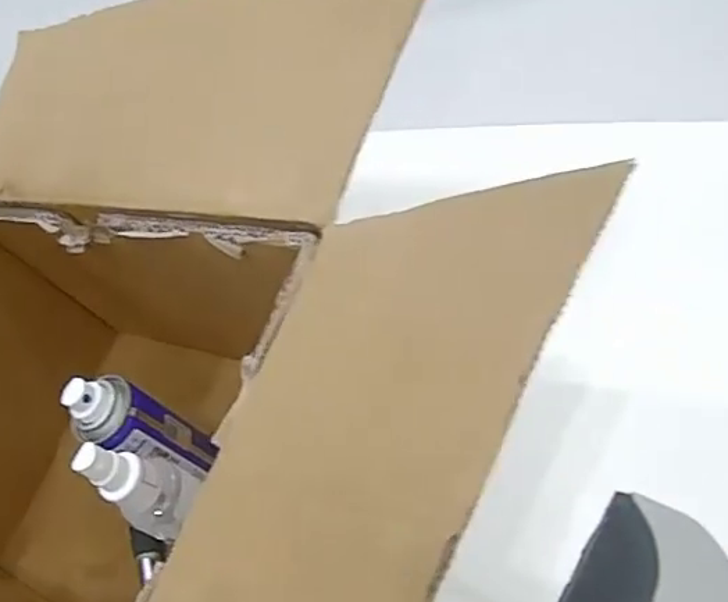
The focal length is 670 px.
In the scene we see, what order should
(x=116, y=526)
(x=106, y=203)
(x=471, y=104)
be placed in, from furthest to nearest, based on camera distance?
(x=471, y=104) > (x=116, y=526) > (x=106, y=203)

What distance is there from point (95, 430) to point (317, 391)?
0.189 m

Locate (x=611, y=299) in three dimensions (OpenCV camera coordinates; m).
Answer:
(0.132, 0.002, 0.384)

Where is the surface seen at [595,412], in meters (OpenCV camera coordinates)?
(0.118, 0.059, 0.354)

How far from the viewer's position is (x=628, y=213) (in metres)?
0.408

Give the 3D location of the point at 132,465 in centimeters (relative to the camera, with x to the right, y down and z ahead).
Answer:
(-13.0, 9.2, 35.8)

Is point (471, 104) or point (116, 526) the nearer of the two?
point (116, 526)

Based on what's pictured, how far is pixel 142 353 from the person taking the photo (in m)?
0.518

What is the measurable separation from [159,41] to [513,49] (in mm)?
1147

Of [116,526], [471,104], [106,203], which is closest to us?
[106,203]

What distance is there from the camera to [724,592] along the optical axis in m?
0.078

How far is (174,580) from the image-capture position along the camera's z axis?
21.6 cm

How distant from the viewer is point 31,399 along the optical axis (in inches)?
19.12

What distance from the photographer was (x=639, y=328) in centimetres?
36.8

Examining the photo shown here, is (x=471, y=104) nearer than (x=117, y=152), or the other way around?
(x=117, y=152)

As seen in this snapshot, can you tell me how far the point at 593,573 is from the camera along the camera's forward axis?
0.088 m

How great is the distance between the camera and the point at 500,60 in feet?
4.648

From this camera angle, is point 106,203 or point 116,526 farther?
point 116,526

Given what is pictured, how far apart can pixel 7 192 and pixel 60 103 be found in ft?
0.203

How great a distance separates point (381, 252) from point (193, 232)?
4.72 inches

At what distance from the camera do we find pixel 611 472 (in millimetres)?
333

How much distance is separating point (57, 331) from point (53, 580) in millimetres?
188
